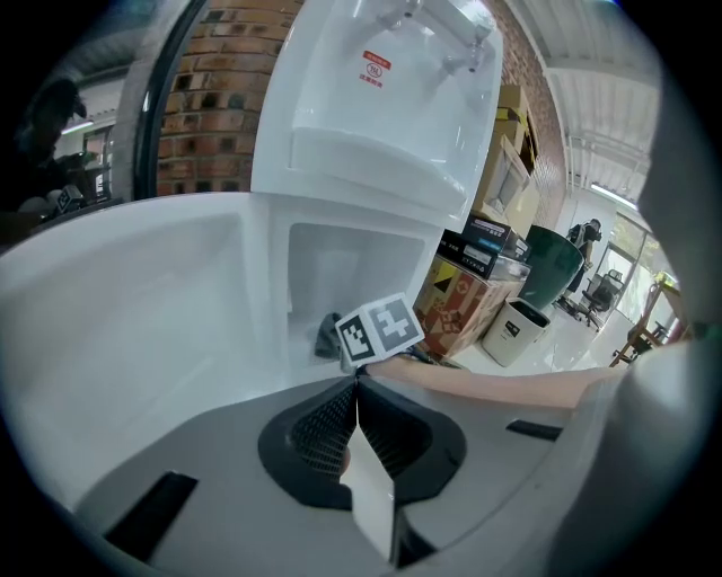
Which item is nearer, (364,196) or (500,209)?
(364,196)

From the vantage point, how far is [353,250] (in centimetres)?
40.8

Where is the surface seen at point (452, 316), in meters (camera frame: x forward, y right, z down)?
(0.472, 0.276, 0.093)

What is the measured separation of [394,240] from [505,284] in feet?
1.492

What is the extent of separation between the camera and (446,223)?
22.7 cm

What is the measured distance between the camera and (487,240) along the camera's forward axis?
0.410 metres

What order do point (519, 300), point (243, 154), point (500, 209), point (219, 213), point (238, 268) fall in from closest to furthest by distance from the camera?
point (219, 213) → point (238, 268) → point (243, 154) → point (500, 209) → point (519, 300)

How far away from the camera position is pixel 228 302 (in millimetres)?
153

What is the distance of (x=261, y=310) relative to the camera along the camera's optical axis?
0.613 ft

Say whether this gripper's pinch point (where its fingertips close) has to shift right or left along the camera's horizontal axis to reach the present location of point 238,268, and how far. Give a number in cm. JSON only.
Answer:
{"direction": "left", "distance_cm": 12.7}

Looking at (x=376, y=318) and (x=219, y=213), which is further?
(x=376, y=318)

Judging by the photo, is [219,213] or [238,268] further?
[238,268]

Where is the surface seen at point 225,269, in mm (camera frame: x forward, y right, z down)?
(136, -129, -15)

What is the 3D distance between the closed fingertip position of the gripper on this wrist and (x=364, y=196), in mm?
147

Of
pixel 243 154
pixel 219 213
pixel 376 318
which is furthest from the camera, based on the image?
pixel 243 154

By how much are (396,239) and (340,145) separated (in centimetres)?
24.7

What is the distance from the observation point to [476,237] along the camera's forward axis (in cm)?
43.9

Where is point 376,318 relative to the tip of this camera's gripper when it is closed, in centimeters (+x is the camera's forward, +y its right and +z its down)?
(8.1, 0.9, -1.6)

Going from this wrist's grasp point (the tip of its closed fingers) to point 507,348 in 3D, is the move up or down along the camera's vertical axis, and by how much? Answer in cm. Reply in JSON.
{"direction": "down", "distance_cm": 20.5}

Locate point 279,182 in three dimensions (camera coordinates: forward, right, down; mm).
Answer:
(120, -68, -86)

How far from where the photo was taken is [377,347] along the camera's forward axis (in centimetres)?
18.4

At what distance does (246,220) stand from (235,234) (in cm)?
1.6

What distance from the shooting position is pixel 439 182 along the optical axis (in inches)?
6.17

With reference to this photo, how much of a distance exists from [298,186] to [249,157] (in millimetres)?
401

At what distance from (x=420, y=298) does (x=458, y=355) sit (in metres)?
0.273

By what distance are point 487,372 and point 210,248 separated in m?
0.835

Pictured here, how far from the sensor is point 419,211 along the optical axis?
19.4 centimetres
